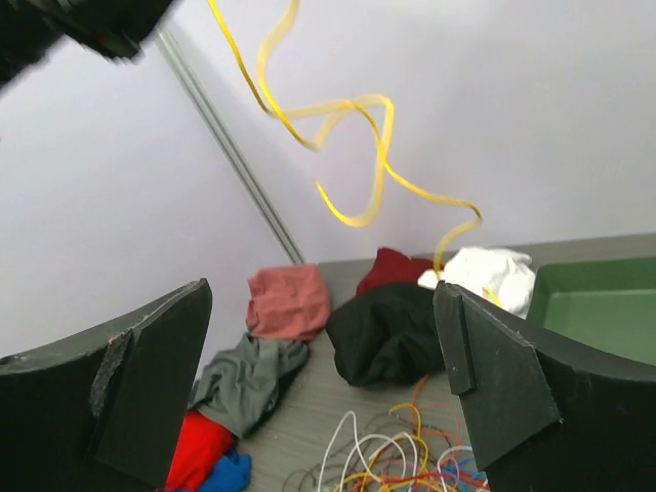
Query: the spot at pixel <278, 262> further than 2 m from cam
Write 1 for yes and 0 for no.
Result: 0
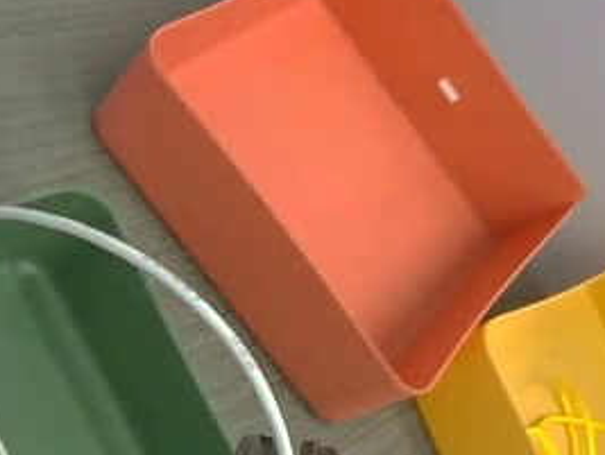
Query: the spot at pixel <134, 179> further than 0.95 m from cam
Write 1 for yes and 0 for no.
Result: 0
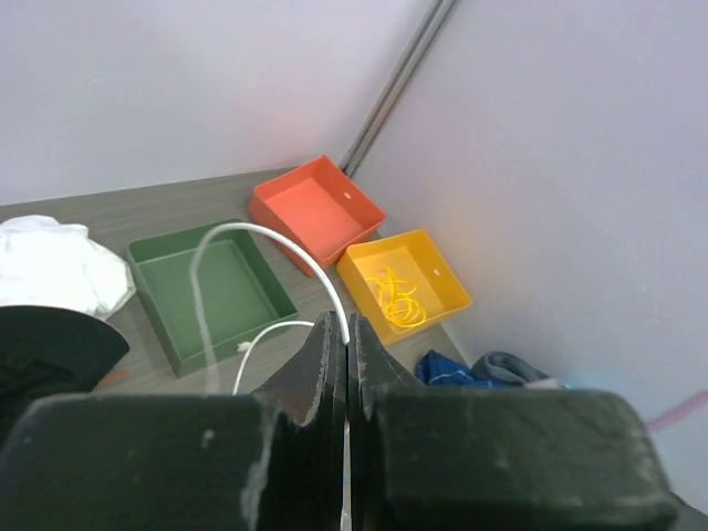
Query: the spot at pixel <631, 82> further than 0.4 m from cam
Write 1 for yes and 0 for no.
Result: 1
